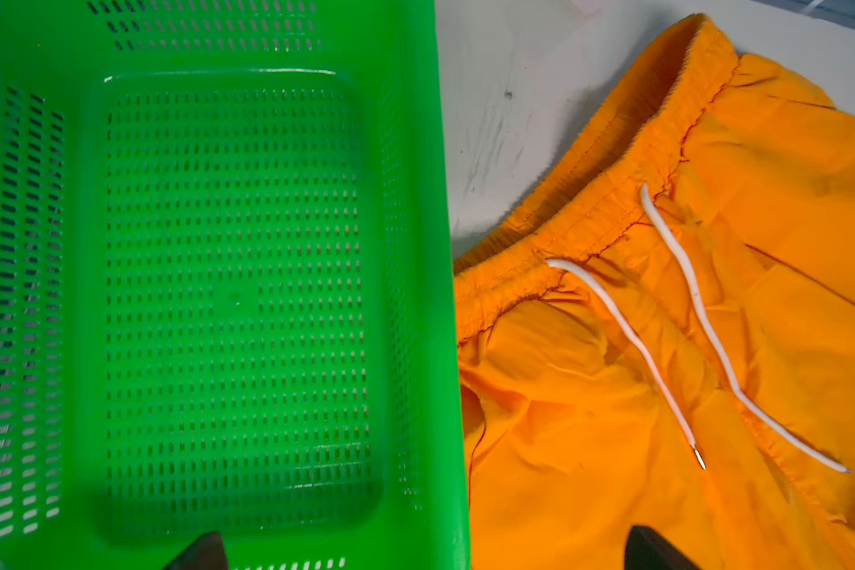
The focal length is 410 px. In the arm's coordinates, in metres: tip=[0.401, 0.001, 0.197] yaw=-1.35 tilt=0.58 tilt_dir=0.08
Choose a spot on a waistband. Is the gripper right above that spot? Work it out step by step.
Waistband: at (611, 211)
Where the gripper would land: (397, 425)
Gap right in the image: about 0.153 m
Gap up in the image: about 0.136 m
Image right, in the arm's axes = (cos(yaw), sin(yaw)) = (cos(-1.35), sin(-1.35)) = (0.219, -0.976)
Image up, in the arm's axes = (-sin(yaw), cos(yaw)) = (0.976, 0.219)
Move = gap right * image right + gap up * image up = 0.153 * (0.219, -0.976) + 0.136 * (0.976, 0.219) = (0.166, -0.120) m
New position = tip + move = (0.401, 0.001) + (0.166, -0.120) = (0.567, -0.119) m
Length of the move = sqrt(0.166^2 + (-0.120)^2) = 0.205 m
Lined up (within 0.02 m)? 0.205 >= 0.02, so no
